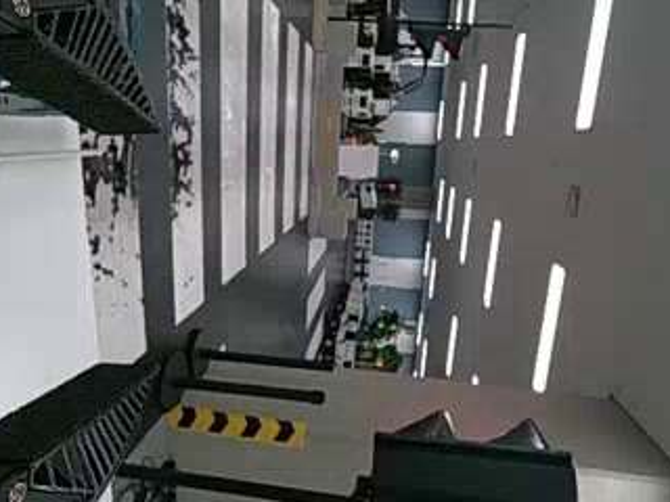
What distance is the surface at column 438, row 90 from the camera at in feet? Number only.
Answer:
42.0
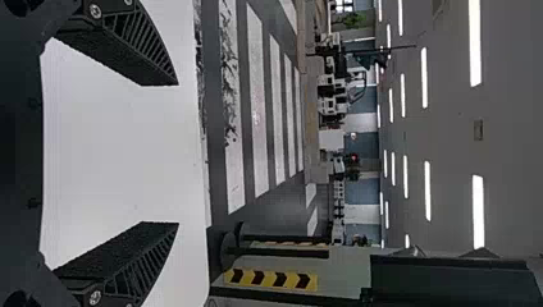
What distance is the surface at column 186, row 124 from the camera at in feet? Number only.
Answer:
1.9
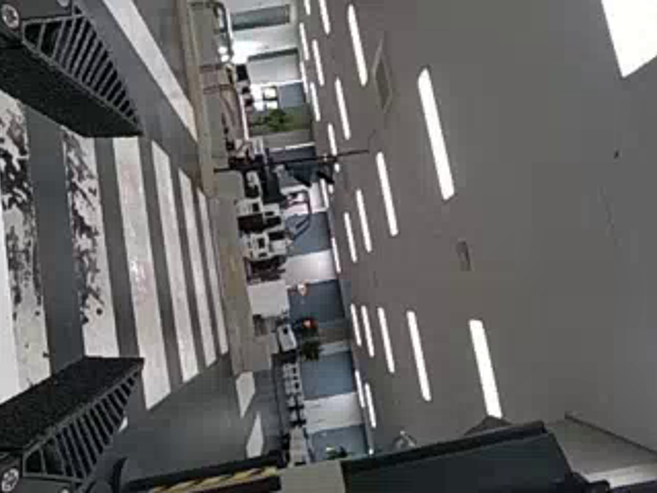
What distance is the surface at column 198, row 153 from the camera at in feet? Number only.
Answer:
21.0
